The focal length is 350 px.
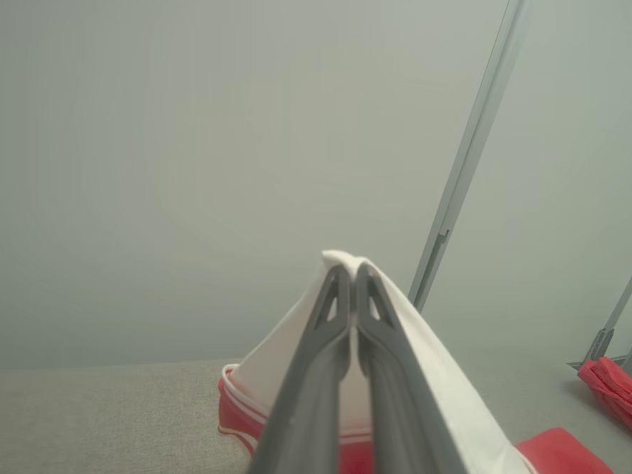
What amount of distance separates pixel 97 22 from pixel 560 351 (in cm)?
147.1

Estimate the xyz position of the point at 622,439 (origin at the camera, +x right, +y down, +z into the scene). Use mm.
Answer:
(379, 253, 368)

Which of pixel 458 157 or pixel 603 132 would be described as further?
pixel 603 132

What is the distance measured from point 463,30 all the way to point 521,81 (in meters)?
0.190

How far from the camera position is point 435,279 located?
818 mm

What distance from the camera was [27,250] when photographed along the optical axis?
0.519m

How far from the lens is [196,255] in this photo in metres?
0.601

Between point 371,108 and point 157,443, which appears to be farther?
point 371,108

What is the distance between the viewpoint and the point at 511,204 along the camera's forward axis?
0.810 m

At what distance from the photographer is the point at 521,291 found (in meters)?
0.935

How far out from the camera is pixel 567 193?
85.6cm

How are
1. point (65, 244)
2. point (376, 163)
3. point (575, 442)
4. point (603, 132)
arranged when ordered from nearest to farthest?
point (575, 442) → point (65, 244) → point (376, 163) → point (603, 132)

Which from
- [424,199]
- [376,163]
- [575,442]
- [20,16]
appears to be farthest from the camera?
[424,199]

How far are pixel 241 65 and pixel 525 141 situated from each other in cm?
63.3

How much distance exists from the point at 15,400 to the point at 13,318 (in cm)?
32.9

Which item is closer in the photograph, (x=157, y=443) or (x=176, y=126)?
(x=157, y=443)

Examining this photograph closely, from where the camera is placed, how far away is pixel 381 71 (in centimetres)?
59.8

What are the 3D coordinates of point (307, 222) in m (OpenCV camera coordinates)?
(-0.015, -0.026, 0.648)

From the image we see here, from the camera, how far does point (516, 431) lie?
0.346 metres

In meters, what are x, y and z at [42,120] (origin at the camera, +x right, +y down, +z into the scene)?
(-0.347, -0.148, 0.475)

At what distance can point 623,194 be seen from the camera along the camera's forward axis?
0.937 metres

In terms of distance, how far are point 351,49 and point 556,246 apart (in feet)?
2.590

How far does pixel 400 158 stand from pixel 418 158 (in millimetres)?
43
